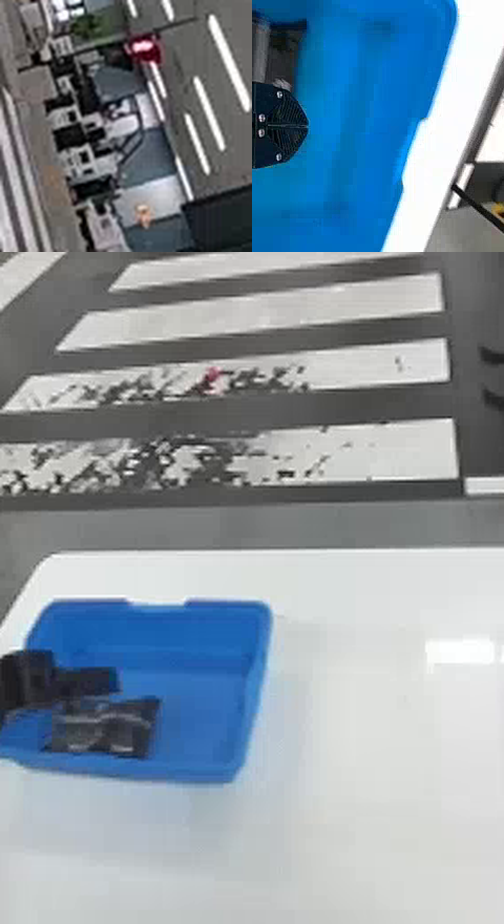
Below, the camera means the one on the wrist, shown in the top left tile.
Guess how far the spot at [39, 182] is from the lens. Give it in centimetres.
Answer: Around 713.0 centimetres.
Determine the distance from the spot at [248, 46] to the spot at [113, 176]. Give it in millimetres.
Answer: Around 3344 millimetres.
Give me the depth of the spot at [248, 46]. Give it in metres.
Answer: Around 6.164 metres.
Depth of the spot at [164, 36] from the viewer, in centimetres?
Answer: Around 785.3 centimetres.
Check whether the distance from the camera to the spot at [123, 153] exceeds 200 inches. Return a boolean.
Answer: True
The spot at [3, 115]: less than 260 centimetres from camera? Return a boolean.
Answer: False
